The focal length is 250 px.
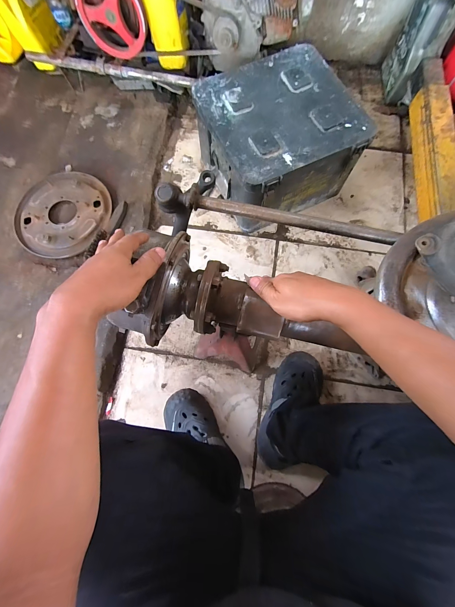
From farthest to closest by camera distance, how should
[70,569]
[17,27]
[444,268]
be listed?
[17,27], [444,268], [70,569]

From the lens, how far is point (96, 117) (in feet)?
2.802

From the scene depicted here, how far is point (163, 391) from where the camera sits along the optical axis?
654 millimetres

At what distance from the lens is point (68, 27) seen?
0.783 meters

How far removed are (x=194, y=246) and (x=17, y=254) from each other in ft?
1.705

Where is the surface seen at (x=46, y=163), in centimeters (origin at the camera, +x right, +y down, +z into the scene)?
(-59.8, -46.3, 81.1)

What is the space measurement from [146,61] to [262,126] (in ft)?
2.018

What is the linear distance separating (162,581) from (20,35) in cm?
138.3

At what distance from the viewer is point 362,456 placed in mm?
319

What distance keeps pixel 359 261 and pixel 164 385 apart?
2.216 ft

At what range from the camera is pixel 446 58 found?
73.9cm

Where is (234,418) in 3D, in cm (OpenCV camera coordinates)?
(1.7, 29.9, 64.0)

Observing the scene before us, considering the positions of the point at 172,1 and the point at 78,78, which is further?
the point at 78,78

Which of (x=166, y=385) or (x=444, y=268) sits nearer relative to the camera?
(x=444, y=268)

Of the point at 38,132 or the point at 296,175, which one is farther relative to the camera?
the point at 38,132

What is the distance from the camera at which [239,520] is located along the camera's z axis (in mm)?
330

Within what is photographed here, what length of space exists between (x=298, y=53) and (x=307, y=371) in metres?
0.837

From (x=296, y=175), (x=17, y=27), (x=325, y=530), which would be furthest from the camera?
(x=17, y=27)

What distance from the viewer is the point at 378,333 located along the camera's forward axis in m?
0.245

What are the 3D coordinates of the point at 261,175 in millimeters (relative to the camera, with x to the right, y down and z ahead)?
(80, -303, 580)

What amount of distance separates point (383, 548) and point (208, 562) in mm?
191

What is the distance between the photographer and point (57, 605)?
0.570 feet

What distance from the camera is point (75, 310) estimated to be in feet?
0.734
